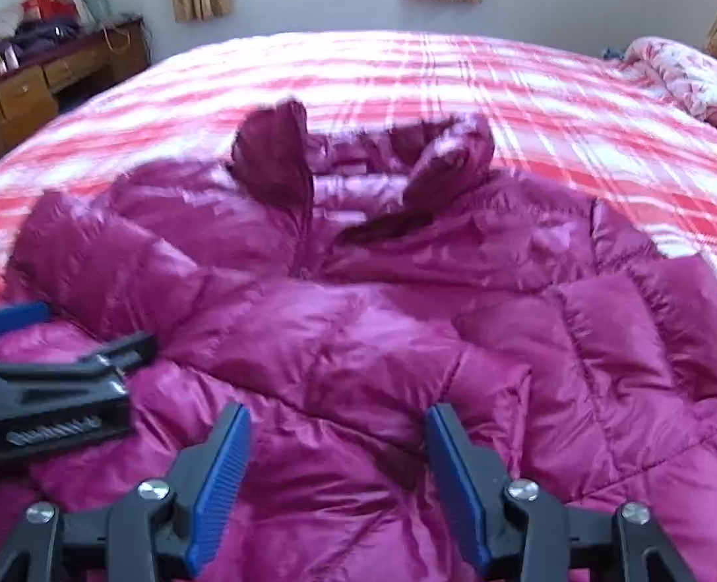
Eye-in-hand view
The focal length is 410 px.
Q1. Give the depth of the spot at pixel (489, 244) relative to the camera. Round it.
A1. 0.20 m

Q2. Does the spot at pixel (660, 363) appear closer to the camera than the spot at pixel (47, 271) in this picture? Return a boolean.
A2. true

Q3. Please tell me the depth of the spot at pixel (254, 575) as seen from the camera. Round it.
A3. 0.09 m

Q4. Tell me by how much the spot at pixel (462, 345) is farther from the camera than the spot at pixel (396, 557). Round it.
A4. 0.05 m

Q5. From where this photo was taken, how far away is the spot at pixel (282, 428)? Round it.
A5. 0.13 m

